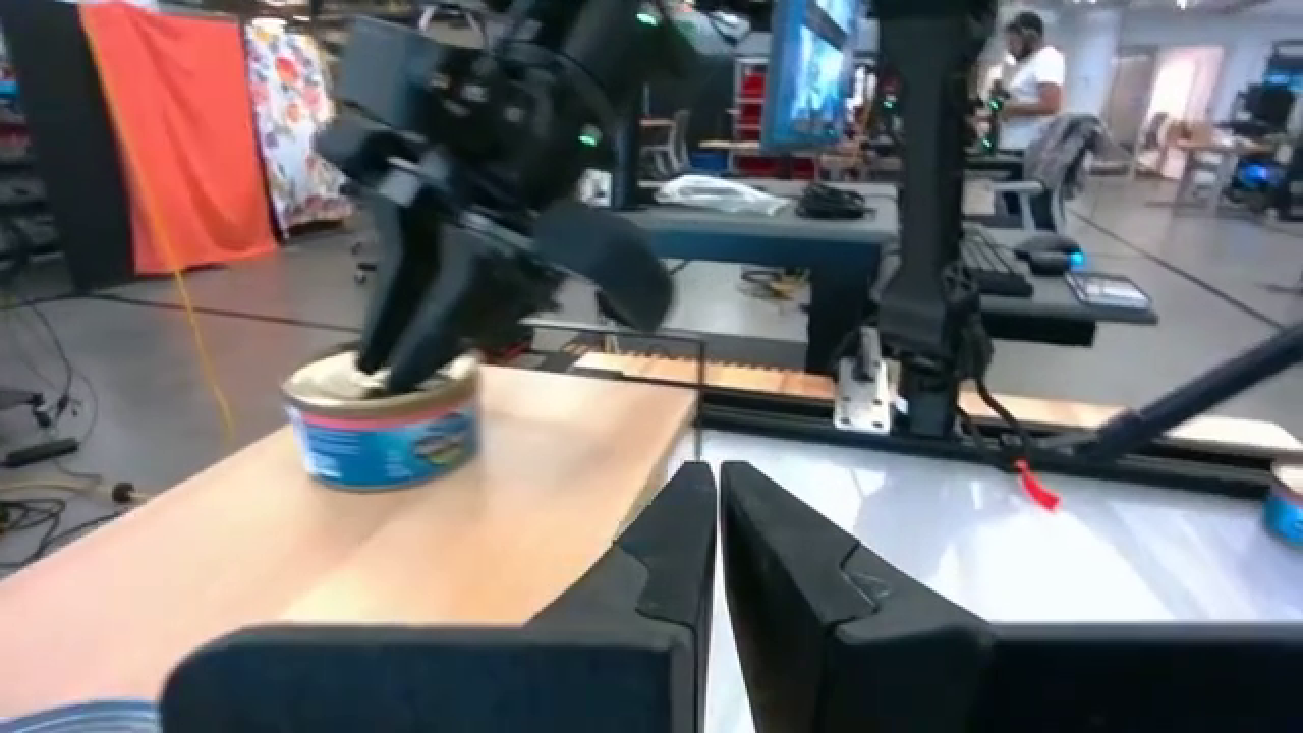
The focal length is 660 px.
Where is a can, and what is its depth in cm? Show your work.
Position in the image: (381, 440)
Edge pixels: (290, 421), (477, 421)
Span in the image = 477 - 290 = 187 px
Real span: about 8.0 cm
Depth = focal length * real span / span in the image = 660 * 8.0 / 187 = 28.2 cm
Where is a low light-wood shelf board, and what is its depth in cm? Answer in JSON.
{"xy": [255, 548], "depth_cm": 24.8}
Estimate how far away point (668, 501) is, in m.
0.09
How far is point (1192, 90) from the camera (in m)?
4.65
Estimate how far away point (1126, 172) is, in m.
4.95
